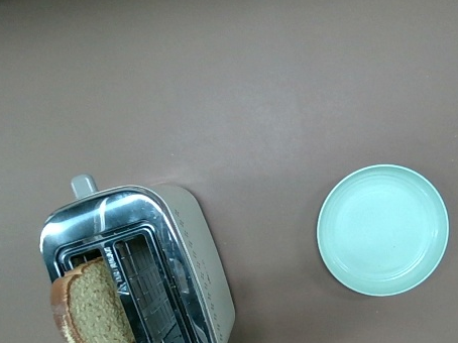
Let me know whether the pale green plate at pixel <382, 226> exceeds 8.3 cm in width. Yes.
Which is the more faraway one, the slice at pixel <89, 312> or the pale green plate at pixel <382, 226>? The pale green plate.
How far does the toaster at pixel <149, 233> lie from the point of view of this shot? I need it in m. About 0.422 m.
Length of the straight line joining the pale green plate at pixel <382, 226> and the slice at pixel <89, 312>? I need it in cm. About 41.6 cm.
